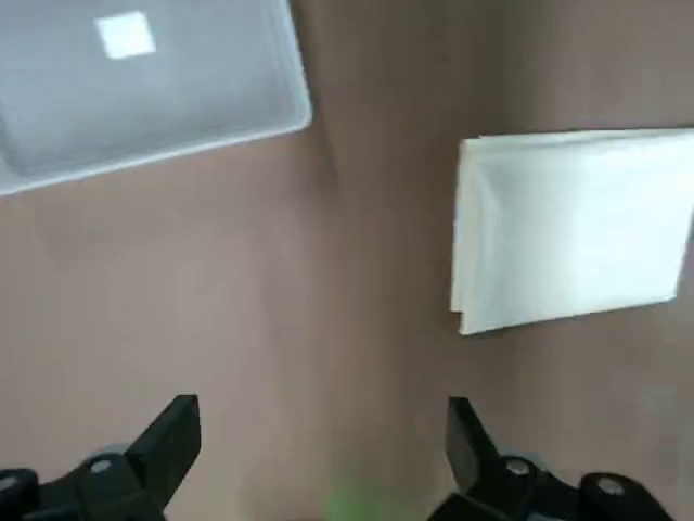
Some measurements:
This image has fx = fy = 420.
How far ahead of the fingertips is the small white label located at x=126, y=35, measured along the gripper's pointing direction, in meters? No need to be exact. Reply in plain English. Along where the gripper points, the separation between its tips and the small white label located at x=126, y=35 is 0.29 m.
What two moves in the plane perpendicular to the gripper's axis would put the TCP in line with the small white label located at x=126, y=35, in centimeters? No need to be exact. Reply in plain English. The sideways and vertical offset from the gripper's axis to the small white label located at x=126, y=35 is 22 cm left and 25 cm up.
